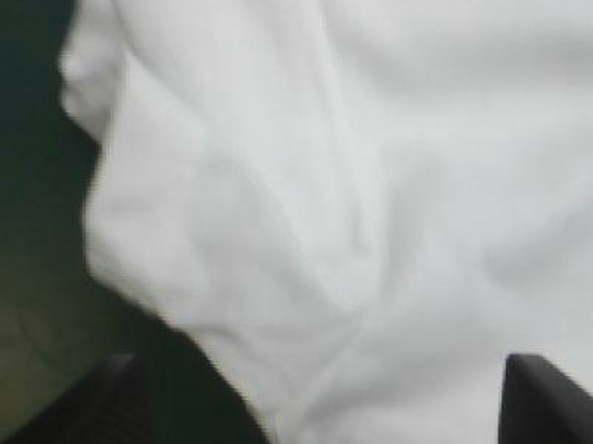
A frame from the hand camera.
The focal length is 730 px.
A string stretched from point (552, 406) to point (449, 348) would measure 12.1 cm.
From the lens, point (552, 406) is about 9.6 cm away.
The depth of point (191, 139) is 18.7 cm.
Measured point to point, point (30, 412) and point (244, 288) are 8.9 cm apart.
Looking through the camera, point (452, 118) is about 21.7 cm away.
